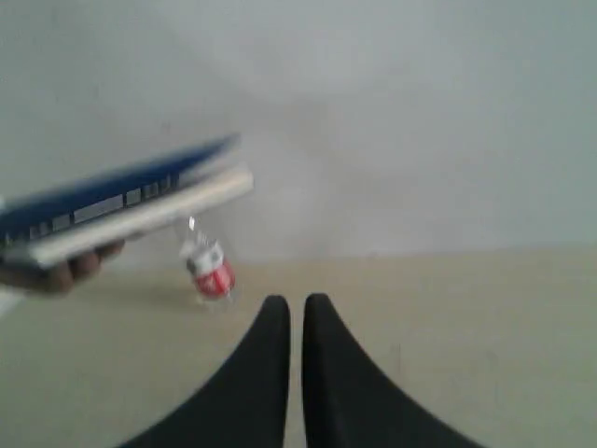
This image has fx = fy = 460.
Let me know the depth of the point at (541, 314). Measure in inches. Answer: 23.3 inches
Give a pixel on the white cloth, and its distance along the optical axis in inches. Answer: This photo doesn't show any white cloth.
